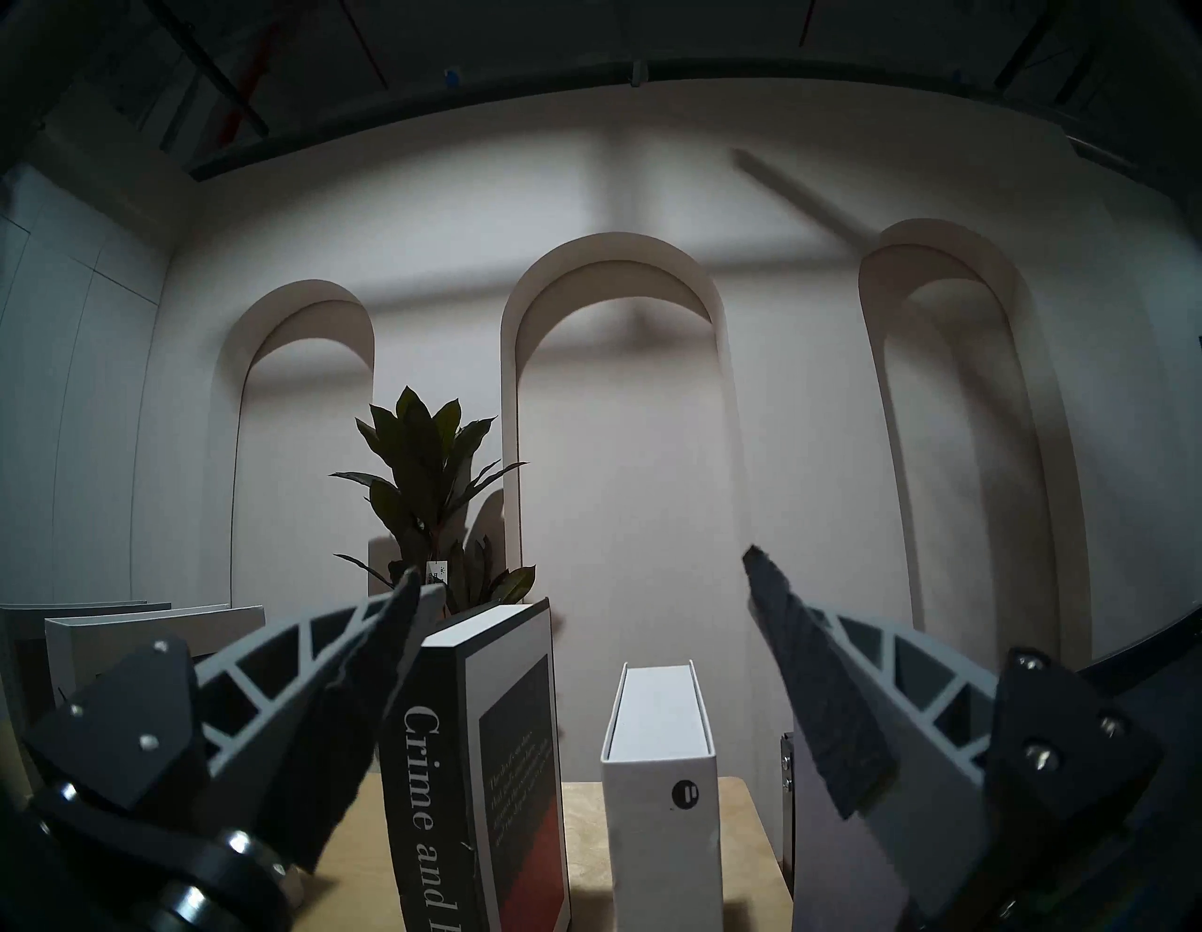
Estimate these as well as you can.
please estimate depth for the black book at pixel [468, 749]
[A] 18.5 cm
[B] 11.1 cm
[A] 18.5 cm
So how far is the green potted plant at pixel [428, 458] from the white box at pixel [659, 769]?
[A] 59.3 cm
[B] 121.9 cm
[B] 121.9 cm
